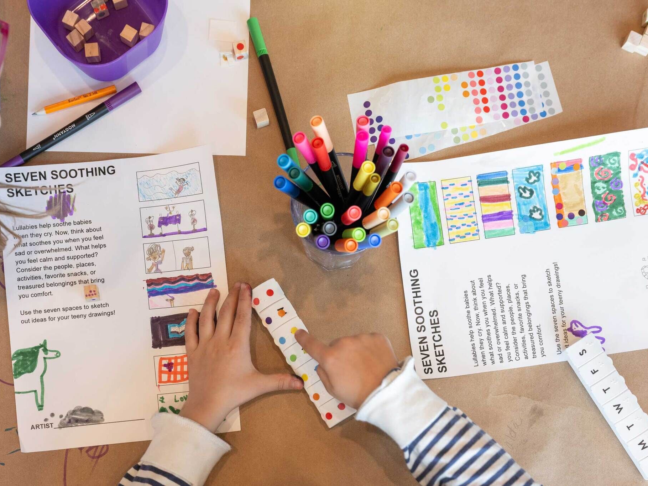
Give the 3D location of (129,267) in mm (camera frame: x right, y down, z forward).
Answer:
(-252, 32, 610)

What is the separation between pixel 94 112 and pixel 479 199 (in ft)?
1.71

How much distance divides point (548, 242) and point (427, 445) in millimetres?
309

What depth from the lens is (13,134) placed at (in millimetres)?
626

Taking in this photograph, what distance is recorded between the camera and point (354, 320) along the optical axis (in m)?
0.61

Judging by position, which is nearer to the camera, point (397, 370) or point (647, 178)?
point (397, 370)

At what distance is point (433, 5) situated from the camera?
654 millimetres

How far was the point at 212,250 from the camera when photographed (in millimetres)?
611

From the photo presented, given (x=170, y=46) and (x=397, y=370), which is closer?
(x=397, y=370)

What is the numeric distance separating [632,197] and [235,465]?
2.06 feet

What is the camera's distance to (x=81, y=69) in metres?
0.62

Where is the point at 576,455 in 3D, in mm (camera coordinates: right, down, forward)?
(324, 273, 601)

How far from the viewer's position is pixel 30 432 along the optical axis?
59 cm

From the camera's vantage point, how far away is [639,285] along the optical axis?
0.62 metres

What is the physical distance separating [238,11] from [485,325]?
0.54 m

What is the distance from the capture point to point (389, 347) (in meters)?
0.55

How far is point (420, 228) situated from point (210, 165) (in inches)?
11.4

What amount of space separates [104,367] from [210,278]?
17 cm

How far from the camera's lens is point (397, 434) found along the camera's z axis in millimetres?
524

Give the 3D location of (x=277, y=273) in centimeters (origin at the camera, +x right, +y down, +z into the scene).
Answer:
(-6, 4, 61)

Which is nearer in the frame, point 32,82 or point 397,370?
point 397,370
